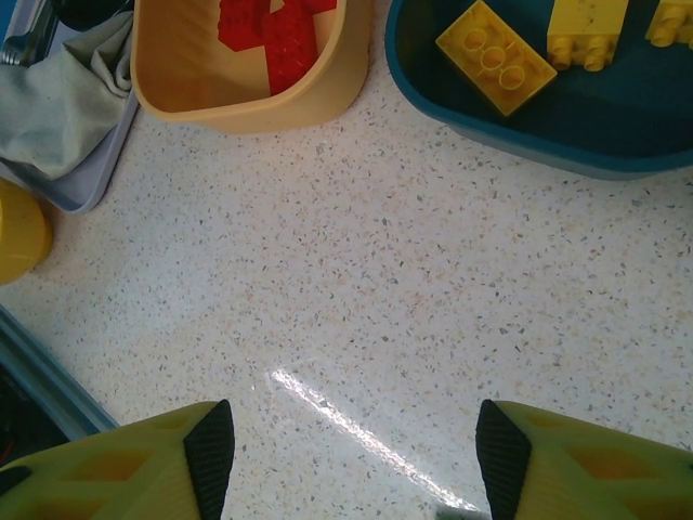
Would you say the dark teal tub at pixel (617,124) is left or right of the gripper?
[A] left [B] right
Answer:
B
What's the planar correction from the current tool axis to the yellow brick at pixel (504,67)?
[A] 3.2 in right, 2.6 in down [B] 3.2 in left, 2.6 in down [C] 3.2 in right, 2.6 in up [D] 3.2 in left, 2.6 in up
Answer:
C
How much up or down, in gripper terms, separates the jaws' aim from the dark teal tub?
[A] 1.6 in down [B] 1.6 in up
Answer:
B
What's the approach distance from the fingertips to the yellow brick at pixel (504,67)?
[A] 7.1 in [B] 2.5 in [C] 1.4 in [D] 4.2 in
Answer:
A
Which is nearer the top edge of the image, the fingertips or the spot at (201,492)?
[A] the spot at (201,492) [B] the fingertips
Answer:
B
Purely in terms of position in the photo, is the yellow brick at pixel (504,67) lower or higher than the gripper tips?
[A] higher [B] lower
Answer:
A
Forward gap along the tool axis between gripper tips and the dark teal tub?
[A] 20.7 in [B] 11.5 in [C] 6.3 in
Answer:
C
